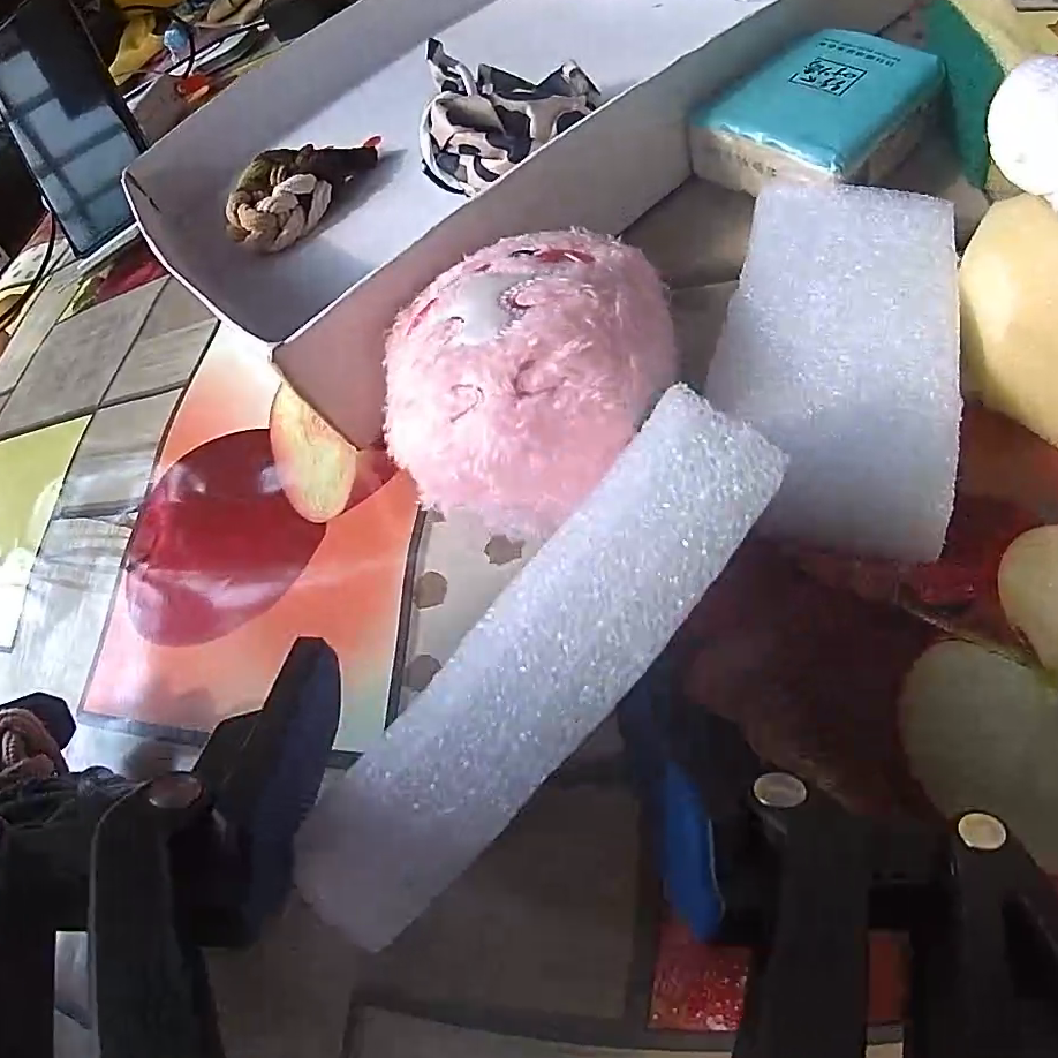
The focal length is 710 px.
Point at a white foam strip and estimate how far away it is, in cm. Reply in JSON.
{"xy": [554, 657], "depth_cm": 8.6}
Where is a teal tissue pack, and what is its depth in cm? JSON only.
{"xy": [818, 105], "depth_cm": 15.6}
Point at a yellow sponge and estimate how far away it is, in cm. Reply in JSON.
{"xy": [1051, 347], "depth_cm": 10.1}
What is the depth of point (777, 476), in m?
0.09
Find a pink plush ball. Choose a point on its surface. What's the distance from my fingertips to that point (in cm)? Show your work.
Where the fingertips would meet: pixel (483, 667), depth ≈ 12.9 cm
Pink plush ball: pixel (520, 382), depth ≈ 11.9 cm
Ahead = object depth − fingertip depth = 11.9 − 12.9 = -1.0 cm
Right of the fingertips ≈ 0.6 cm
Down from the fingertips ≈ -5.1 cm
Total distance = √(ahead² + right² + down²) = √((-1.0)² + 0.6² + (-5.1)²) = 5.2 cm
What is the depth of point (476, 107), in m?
0.19
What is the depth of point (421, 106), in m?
0.29
